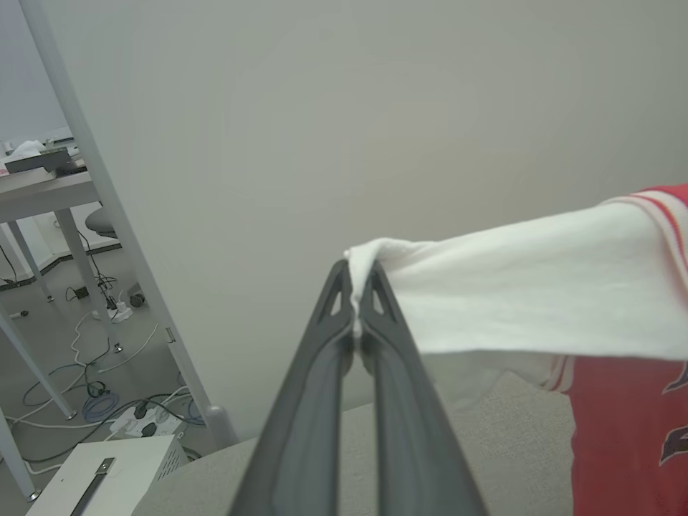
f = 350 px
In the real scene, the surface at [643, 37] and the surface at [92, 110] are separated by 34.9 inches, point to point.
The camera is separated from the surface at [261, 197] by 22.7 inches.
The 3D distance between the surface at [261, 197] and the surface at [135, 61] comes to 9.9 inches.
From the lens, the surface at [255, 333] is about 27.2 inches away.
